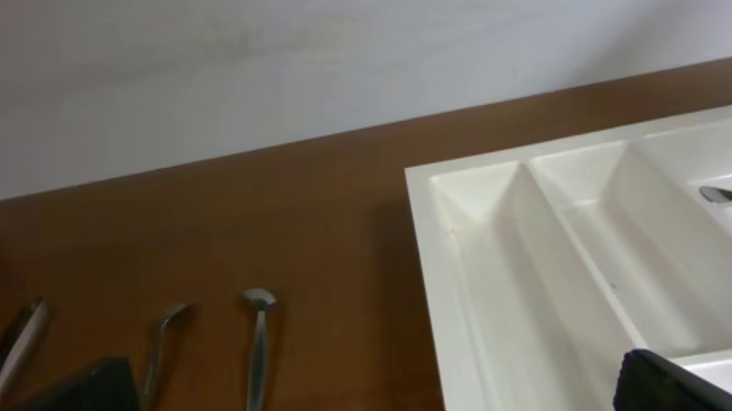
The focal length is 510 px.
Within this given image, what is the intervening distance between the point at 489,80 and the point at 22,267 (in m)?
0.536

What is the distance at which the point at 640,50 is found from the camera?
576 mm

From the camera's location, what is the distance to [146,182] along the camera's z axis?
626mm

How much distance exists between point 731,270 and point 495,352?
0.456ft

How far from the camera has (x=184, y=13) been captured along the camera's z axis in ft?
1.836

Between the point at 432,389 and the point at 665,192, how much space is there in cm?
20.4

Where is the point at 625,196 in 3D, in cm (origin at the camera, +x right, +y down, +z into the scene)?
(19.9, -0.7, 38.3)

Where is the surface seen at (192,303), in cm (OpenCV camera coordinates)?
(-13.7, 7.8, 40.8)

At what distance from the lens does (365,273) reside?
39.5cm

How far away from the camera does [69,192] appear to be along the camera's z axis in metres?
0.654

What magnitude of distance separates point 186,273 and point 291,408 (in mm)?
189

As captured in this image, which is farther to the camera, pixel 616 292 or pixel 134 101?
pixel 134 101

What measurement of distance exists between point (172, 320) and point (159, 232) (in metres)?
0.148

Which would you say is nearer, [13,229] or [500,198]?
[500,198]

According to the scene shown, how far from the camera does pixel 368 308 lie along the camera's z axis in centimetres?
36.2

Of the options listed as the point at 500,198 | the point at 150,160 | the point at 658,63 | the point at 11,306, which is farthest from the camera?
the point at 150,160

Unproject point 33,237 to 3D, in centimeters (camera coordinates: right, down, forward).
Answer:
(-36.5, 3.5, 56.7)

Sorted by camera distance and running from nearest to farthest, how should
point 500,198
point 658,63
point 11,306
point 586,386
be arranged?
point 586,386 → point 500,198 → point 11,306 → point 658,63

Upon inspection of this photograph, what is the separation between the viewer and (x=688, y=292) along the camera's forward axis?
1.008 feet

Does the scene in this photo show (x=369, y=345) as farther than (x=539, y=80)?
No

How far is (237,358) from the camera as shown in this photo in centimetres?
34.7

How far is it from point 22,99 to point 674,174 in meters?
0.681

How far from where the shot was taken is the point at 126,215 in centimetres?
56.3
